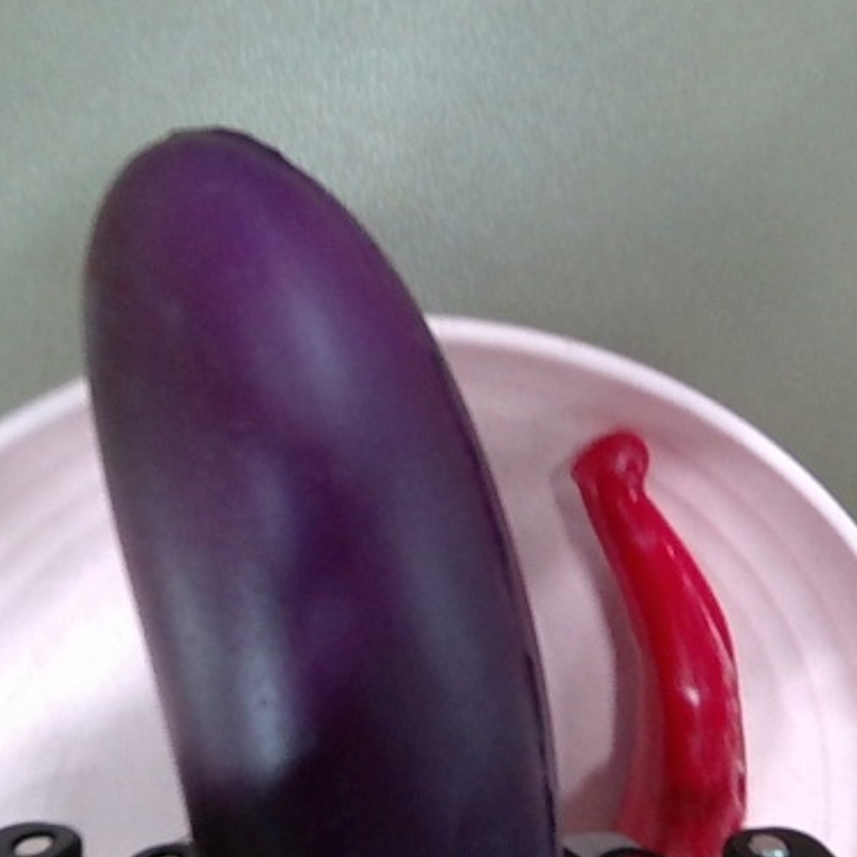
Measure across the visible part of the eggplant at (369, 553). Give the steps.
True span: about 4.3 cm
Edge pixels: (138, 610), (503, 521)
Apparent span = sqrt((503 - 138)^2 + (610 - 521)^2) = 376 px
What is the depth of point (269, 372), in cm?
9.2
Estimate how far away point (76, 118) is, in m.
0.137
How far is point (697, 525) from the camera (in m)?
0.155
